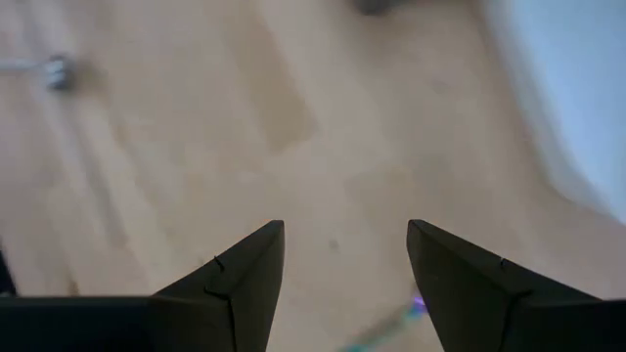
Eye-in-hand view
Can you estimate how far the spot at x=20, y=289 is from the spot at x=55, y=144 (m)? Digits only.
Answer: 0.182
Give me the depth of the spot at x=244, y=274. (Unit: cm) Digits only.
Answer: 6.6
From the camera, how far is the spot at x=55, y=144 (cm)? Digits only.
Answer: 35.4
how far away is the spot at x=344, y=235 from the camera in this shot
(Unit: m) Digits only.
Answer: 0.262
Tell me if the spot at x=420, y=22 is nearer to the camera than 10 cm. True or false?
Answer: false
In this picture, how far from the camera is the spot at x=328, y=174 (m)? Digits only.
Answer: 0.266
